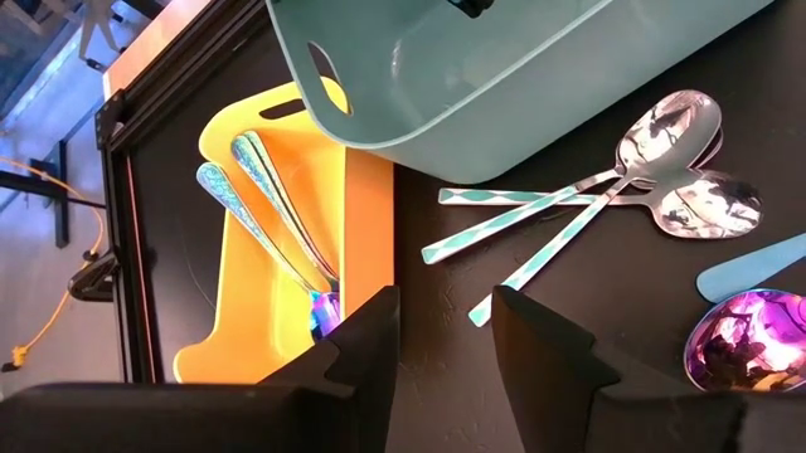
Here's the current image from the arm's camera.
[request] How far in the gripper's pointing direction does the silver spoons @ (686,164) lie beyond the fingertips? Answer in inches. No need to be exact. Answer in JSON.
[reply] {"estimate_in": 4}
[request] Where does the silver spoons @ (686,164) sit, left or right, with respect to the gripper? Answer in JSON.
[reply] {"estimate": "right"}
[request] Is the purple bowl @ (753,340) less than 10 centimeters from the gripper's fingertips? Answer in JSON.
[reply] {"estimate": false}
